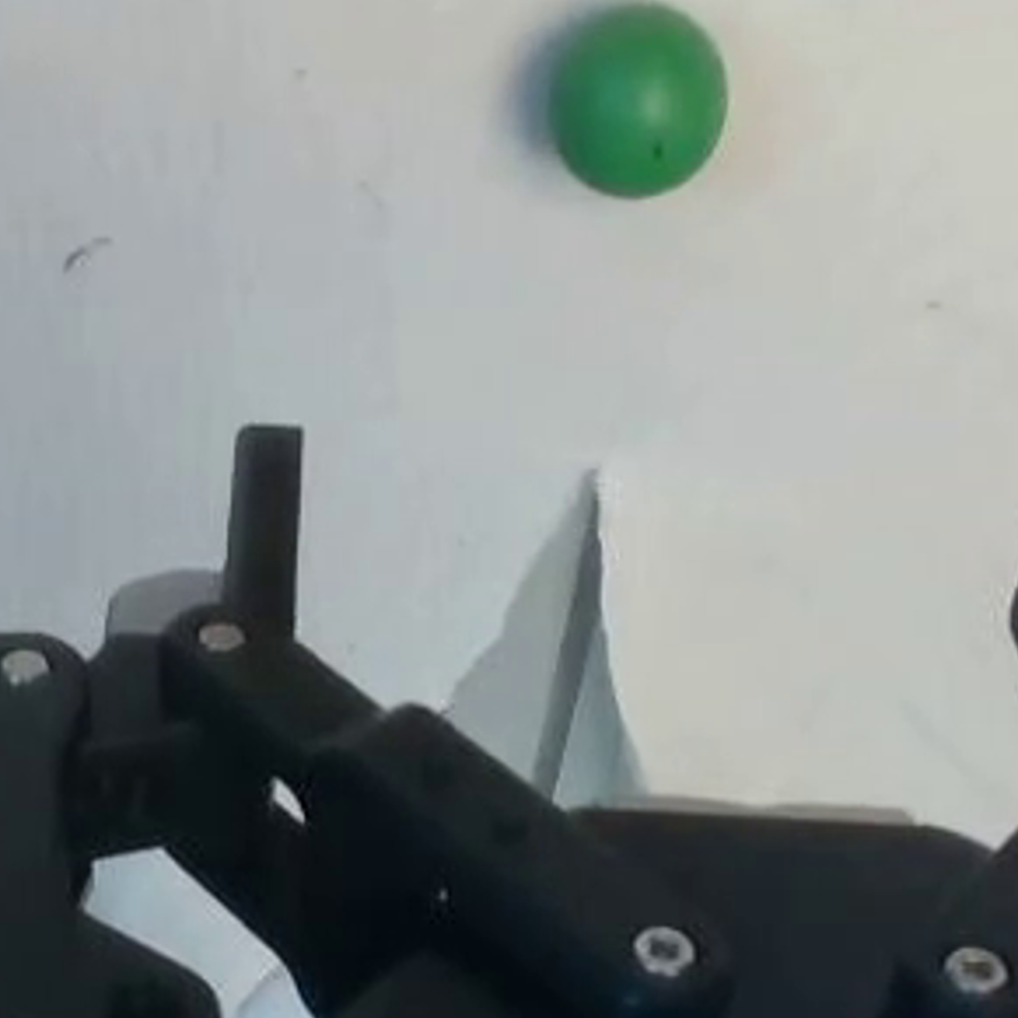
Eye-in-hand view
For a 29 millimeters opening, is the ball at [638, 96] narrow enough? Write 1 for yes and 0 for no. 0
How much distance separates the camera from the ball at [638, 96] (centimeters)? 48.7
